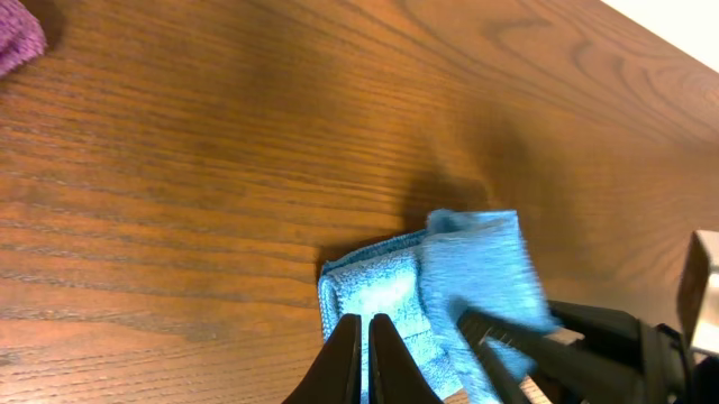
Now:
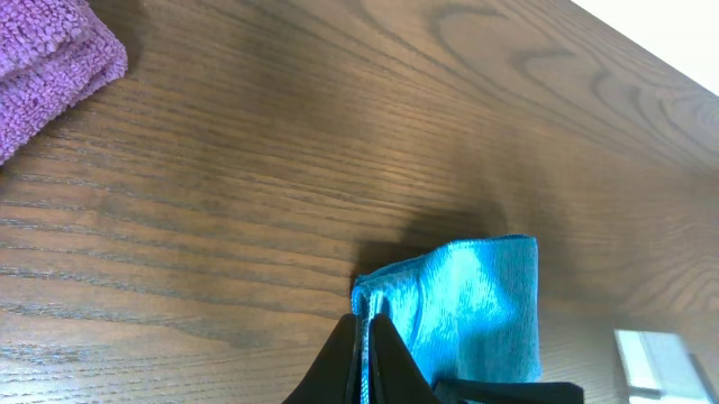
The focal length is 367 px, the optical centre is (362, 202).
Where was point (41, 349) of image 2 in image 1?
out of view
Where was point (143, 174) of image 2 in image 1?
[76, 161]
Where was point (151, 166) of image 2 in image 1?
[85, 152]
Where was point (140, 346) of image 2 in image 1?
[82, 344]
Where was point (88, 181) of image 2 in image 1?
[11, 170]
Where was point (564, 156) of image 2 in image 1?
[544, 130]
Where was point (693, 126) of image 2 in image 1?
[680, 96]
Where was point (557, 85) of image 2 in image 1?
[535, 57]
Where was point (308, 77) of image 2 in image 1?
[260, 53]
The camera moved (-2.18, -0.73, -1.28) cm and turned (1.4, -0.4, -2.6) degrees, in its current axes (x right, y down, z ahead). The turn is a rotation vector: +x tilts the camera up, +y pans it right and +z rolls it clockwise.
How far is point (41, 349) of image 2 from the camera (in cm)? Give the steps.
In image 1: out of view, so can't triangulate
Depth by eye ≈ 16.2 cm
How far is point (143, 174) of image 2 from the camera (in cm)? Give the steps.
In image 1: (76, 161)
Lens distortion: small
With the camera's turn undone = (76, 161) rotated by (-1.4, 0.4, 2.6) degrees = (83, 157)
Shift in x = 83 − 143 = -60 px
Pixels from centre = 83 − 362 = -279 px
Depth = (focal length × move right − pixels from centre × move ahead) ÷ shift = (367 × (-2.18) − (-279) × (-1.28)) ÷ (-60) = (-800.06 − 357.12) ÷ (-60) = -1157.18 ÷ (-60) = 19.3 cm
